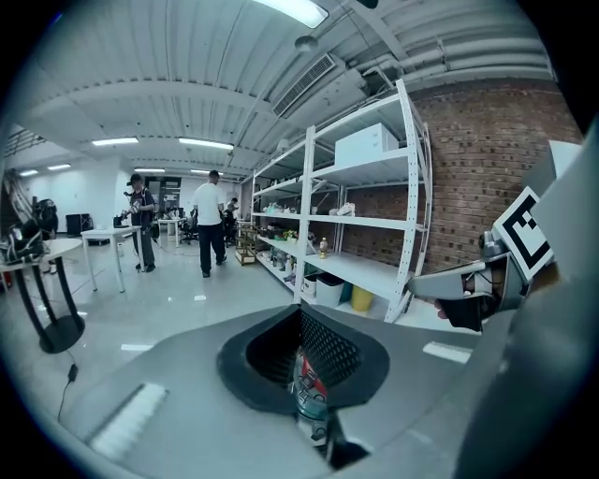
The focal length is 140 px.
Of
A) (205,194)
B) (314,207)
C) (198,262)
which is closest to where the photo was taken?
(314,207)

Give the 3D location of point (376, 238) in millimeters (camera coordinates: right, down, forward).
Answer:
(841, 16, 1418)

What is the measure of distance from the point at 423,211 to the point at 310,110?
193.0 cm

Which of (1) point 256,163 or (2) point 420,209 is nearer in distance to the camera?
(2) point 420,209

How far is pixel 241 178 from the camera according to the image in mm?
5399

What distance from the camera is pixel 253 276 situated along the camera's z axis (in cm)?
213.9

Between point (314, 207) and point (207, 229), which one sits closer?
point (314, 207)

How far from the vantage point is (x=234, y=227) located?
390.8cm

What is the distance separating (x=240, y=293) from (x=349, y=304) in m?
1.278

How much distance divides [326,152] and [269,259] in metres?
1.855

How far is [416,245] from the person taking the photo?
1.085 metres

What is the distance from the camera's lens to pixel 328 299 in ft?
3.762

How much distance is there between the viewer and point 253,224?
120.03 inches

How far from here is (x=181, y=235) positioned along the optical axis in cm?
392.5

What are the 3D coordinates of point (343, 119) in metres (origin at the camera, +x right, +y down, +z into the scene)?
(0.370, -0.967, 0.937)

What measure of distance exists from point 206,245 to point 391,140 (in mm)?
2552

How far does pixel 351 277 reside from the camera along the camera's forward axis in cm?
95.8

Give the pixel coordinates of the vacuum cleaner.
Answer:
(308, 388)
